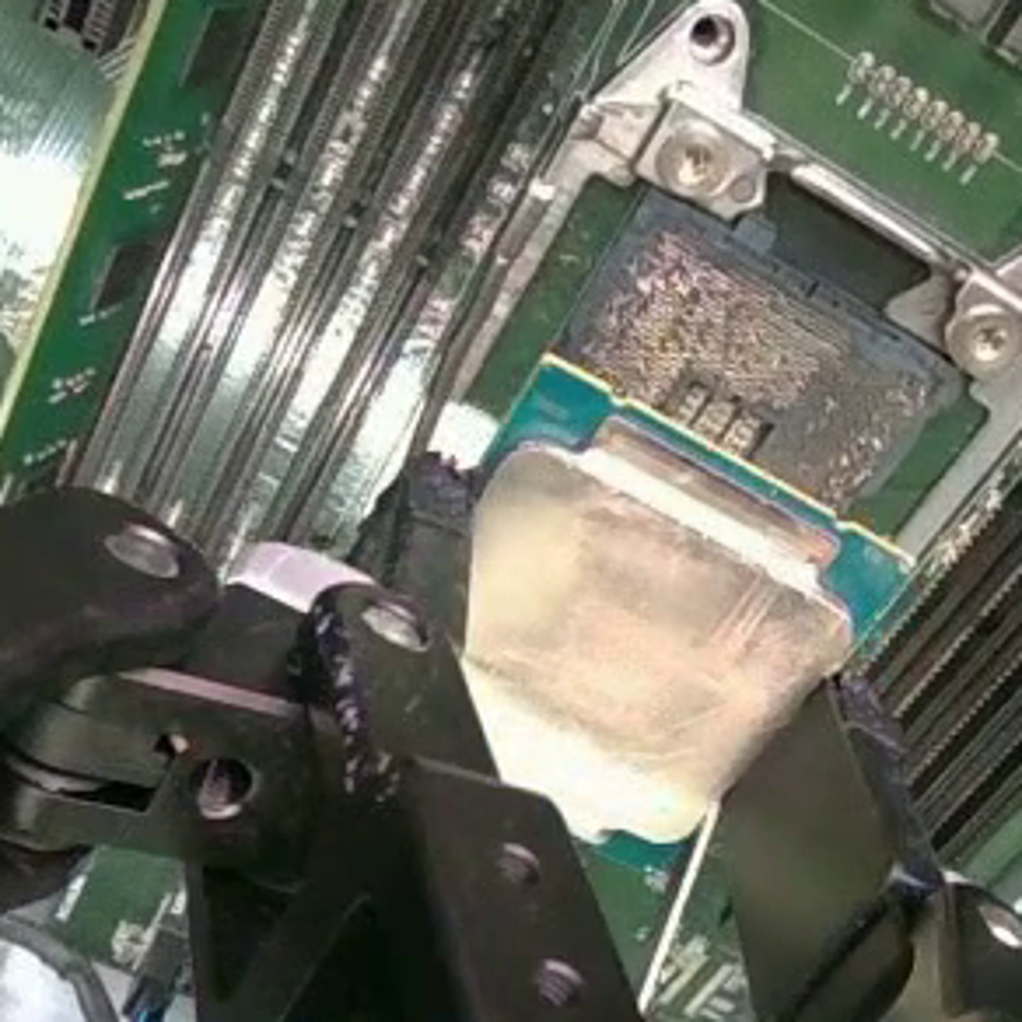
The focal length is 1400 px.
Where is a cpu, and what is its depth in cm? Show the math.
Position in the image: (645, 610)
Edge pixels: (470, 537), (783, 716)
Span in the image = sqrt((783 - 470)^2 + (716 - 537)^2) = 361 px
Physical span: about 4.0 cm
Distance = focal length * physical span / span in the image = 1400 * 4.0 / 361 = 15.5 cm
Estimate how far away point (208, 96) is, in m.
0.16
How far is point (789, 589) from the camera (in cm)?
14.3
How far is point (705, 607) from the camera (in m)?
0.14
